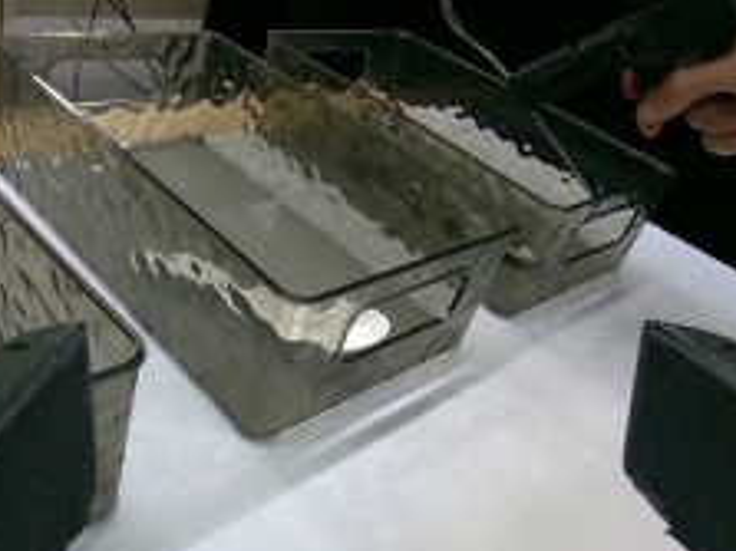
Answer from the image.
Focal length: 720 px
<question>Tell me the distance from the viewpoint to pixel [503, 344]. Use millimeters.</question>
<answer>Approx. 409 millimeters</answer>
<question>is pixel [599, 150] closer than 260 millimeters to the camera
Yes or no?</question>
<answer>No</answer>
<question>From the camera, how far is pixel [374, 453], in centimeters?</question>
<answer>Approx. 31.0 centimeters</answer>
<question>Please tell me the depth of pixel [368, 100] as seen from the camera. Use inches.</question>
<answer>Approx. 18.5 inches</answer>
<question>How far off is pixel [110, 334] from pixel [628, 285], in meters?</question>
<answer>Approx. 0.396 meters</answer>
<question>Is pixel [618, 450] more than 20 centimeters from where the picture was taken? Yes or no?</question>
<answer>Yes</answer>
